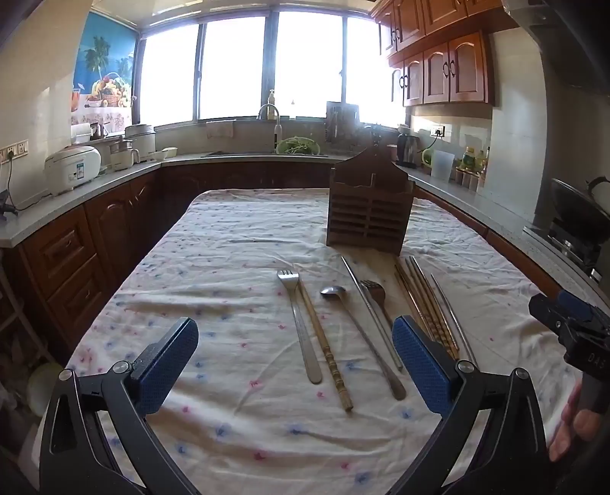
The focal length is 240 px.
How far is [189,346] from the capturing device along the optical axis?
0.307 feet

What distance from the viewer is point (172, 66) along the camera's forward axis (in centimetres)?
149.0

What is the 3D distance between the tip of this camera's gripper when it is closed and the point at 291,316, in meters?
0.14

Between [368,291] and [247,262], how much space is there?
0.604 ft

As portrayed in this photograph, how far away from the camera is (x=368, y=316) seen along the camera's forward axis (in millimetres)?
265

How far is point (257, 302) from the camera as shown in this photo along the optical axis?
279 millimetres

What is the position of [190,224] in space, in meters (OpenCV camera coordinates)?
(-0.230, -0.058, 0.491)

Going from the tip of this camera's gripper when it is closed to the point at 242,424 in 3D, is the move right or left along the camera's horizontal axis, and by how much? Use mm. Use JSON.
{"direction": "left", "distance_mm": 40}

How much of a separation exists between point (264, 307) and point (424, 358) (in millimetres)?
220

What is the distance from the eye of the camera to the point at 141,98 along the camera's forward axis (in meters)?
1.60

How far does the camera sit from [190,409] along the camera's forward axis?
0.15 meters

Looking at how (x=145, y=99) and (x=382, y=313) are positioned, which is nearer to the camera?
(x=382, y=313)

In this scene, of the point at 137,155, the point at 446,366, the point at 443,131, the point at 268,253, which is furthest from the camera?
the point at 443,131

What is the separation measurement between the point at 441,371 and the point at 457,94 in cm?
139.8

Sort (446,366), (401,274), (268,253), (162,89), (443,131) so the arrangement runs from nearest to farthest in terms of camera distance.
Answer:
(446,366)
(401,274)
(268,253)
(443,131)
(162,89)

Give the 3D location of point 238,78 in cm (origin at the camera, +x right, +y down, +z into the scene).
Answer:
(-48.7, -152.8, 164.3)

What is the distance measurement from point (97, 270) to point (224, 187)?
2.924ft

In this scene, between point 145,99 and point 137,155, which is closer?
point 137,155

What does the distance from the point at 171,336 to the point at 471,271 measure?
0.47 meters

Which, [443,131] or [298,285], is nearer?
[298,285]

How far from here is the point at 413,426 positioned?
0.14 metres

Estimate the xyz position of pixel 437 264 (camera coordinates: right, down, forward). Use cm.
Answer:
(26.5, 2.7, 37.3)

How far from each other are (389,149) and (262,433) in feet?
6.34

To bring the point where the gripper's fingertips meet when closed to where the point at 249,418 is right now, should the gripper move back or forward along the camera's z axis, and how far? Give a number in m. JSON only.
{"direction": "forward", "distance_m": 0.020}

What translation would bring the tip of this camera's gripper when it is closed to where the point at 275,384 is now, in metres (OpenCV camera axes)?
(-0.015, 0.084, 0.052)

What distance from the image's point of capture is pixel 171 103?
167.9cm

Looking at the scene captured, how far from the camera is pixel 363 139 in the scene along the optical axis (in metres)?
1.60
